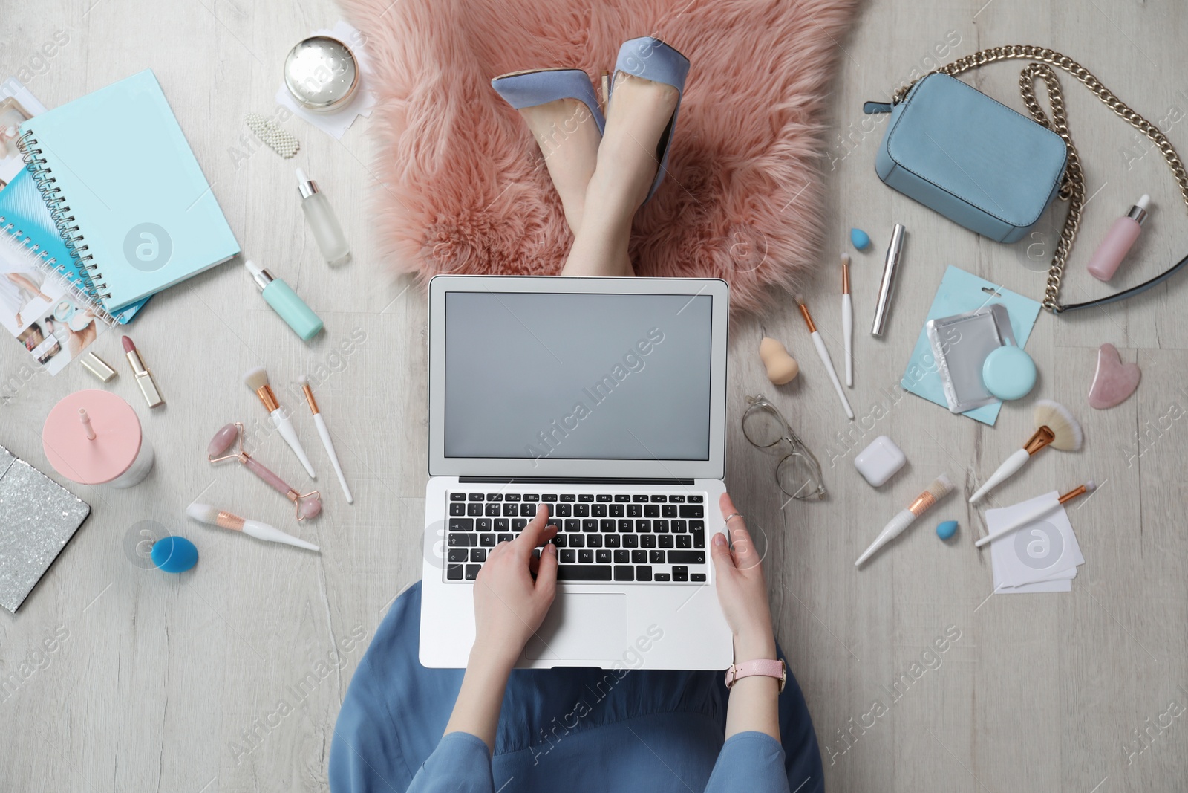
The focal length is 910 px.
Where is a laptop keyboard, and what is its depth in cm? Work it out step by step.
Pixel: (586, 535)
Edge pixels: (448, 525), (705, 540)
Apparent size = √((705 - 448)² + (540 - 525)²) = 257 px
Actual size ≈ 26.6 cm
Distance = focal length × actual size / apparent size = 910 × 26.6 / 257 = 94.2 cm
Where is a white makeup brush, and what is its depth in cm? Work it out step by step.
Pixel: (243, 525)
Edge pixels: (185, 507), (320, 549)
Apparent size = √((320 - 185)² + (549 - 507)²) = 141 px
Actual size ≈ 16.7 cm
Distance = focal length × actual size / apparent size = 910 × 16.7 / 141 = 107.8 cm
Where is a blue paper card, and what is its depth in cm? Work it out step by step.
Pixel: (961, 302)
Edge pixels: (924, 397), (996, 285)
Apparent size = √((996 - 924)² + (397 - 285)²) = 133 px
Actual size ≈ 16.6 cm
Distance = focal length × actual size / apparent size = 910 × 16.6 / 133 = 113.6 cm
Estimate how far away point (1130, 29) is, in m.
1.163
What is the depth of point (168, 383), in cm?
111.2
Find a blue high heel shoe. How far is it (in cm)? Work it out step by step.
Pixel: (655, 70)
Edge pixels: (649, 36), (651, 198)
Apparent size = √((651 - 649)² + (198 - 36)²) = 162 px
Actual size ≈ 19.0 cm
Distance = focal length × actual size / apparent size = 910 × 19.0 / 162 = 106.7 cm
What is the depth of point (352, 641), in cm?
108.1
